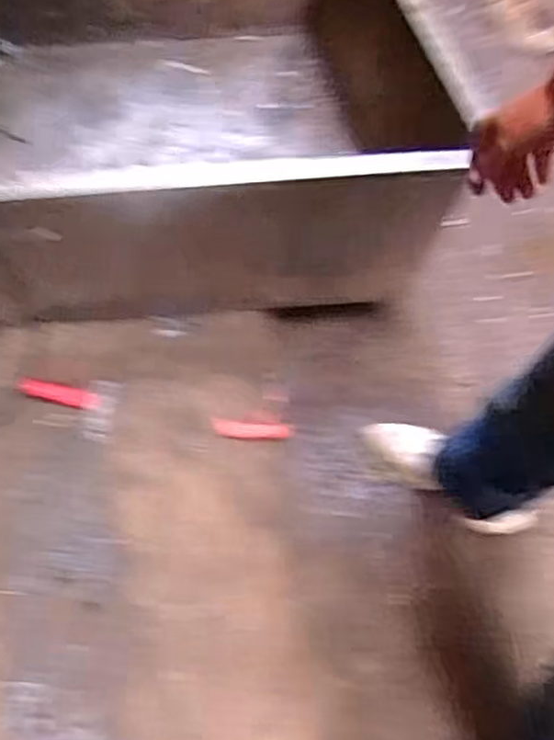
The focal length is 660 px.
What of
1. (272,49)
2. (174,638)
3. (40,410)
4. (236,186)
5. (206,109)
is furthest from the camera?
(272,49)

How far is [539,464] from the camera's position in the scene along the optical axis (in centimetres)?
85.4

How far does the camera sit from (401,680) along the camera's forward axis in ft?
3.67

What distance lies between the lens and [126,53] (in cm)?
166.8

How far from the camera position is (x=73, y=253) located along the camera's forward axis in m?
1.04

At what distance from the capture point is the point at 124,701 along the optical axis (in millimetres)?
1036

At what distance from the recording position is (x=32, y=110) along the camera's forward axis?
4.800ft

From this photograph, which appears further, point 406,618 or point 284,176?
point 406,618

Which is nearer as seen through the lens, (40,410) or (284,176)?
(284,176)

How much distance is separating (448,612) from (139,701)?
497mm

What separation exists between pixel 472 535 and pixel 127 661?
604 millimetres

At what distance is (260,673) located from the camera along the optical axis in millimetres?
1079

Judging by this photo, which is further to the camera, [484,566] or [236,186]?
[484,566]

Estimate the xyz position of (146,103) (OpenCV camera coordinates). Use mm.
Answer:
(-326, -673, 1527)

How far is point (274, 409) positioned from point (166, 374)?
0.21 metres

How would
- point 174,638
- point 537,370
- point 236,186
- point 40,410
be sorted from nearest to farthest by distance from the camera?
point 537,370 < point 236,186 < point 174,638 < point 40,410

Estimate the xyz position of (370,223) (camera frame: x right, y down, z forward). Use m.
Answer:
(0.148, -0.255, 1.118)

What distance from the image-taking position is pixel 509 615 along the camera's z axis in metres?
1.20

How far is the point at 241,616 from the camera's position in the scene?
43.78 inches

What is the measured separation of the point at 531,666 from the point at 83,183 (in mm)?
973

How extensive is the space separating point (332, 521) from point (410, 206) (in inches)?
21.56

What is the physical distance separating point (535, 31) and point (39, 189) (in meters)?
1.80

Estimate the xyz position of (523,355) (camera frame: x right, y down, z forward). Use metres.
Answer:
(0.477, -0.053, 1.462)
